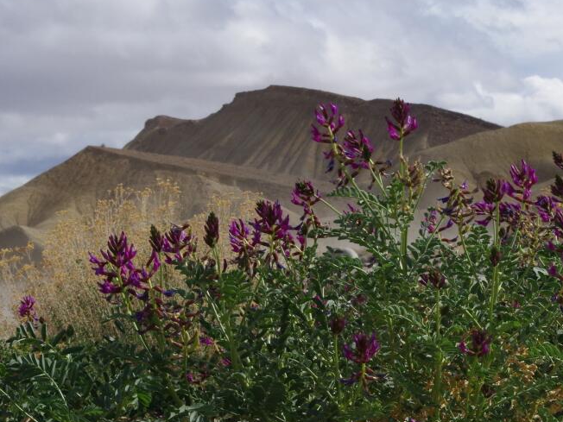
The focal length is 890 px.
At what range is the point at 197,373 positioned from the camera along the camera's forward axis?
319cm

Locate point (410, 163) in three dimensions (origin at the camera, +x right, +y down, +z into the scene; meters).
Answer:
(0.52, -0.19, 3.56)

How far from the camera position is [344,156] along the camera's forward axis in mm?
3198

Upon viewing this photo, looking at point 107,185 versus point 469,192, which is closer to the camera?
point 469,192

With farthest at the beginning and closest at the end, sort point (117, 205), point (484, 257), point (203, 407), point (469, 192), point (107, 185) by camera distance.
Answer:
point (107, 185)
point (117, 205)
point (469, 192)
point (484, 257)
point (203, 407)

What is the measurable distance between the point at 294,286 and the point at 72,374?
2.65 ft

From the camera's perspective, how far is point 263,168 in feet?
258

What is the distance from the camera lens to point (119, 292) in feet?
10.9

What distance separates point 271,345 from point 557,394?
113 centimetres

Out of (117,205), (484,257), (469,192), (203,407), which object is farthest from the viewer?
(117,205)

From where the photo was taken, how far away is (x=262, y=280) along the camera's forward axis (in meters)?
3.30

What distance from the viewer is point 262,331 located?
307 centimetres

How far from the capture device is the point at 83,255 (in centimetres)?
892

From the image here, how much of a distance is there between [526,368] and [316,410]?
86 cm

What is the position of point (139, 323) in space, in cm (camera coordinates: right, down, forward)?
(-51, 40, 323)

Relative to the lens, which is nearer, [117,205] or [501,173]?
[117,205]

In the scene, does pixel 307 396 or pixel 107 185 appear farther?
pixel 107 185

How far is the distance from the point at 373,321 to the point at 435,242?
13.8 inches

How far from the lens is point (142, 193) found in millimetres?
13399

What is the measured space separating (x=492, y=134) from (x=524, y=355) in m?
63.4

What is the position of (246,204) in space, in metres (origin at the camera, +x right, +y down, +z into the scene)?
(-0.48, -0.09, 12.33)

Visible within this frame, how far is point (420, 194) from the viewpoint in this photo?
313 centimetres

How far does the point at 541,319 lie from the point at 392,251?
0.58m
